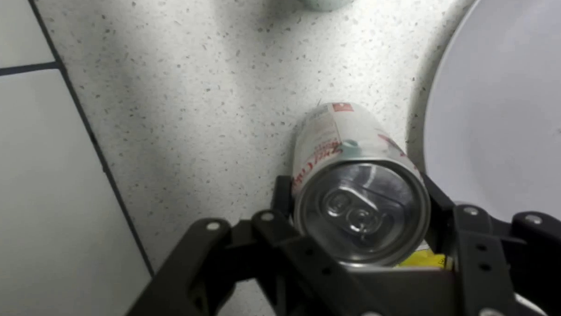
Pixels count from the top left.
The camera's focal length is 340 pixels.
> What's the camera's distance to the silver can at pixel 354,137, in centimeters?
The silver can at pixel 354,137 is at a depth of 15.5 centimeters.
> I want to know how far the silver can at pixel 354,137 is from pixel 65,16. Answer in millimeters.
The estimated distance from pixel 65,16 to the silver can at pixel 354,137 is 216 millimeters.
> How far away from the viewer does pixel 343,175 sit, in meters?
Measured from the camera, pixel 343,175 is 0.142 meters away.
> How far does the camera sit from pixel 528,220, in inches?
Relative to the camera, pixel 528,220 sits at a depth of 4.4 inches.
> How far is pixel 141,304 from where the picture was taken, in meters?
Pixel 141,304 has a depth from the camera of 0.081 meters.
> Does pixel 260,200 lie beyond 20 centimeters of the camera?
Yep
